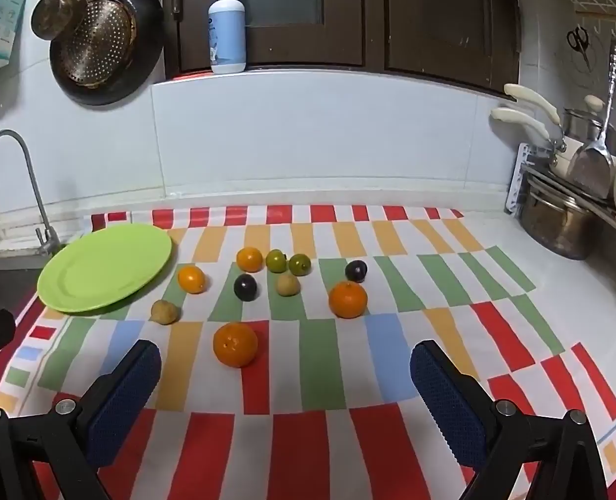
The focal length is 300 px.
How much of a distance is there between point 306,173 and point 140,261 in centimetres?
31.2

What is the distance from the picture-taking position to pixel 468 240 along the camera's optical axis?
47.5 centimetres

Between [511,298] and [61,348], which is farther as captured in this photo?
[511,298]

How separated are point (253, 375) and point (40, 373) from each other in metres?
0.240

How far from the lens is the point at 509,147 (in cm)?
53.7

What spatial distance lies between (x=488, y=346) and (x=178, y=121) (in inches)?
21.47

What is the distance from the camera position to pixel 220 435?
199mm

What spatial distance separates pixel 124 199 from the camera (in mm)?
488

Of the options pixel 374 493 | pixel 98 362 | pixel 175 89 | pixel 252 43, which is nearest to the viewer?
pixel 374 493

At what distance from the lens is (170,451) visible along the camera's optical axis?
179mm

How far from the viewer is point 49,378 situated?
0.207m

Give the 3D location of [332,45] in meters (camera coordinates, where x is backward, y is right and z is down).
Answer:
(-0.465, 0.052, -0.374)

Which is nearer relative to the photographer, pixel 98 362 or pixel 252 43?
pixel 98 362

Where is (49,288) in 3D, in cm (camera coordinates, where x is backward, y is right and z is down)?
(-30.4, -35.4, 5.4)

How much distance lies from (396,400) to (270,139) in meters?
0.426

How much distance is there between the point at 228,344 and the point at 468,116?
1.880 feet

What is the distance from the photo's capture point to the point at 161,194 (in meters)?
0.501

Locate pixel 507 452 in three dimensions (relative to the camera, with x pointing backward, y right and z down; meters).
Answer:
(-0.047, 0.048, 0.047)

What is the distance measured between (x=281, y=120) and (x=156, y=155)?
22.6cm

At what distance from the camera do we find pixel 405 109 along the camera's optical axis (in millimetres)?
480

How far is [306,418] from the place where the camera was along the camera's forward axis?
0.715ft

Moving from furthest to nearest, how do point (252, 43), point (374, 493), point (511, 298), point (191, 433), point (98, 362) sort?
1. point (252, 43)
2. point (511, 298)
3. point (98, 362)
4. point (191, 433)
5. point (374, 493)

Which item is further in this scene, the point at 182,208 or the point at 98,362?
the point at 182,208
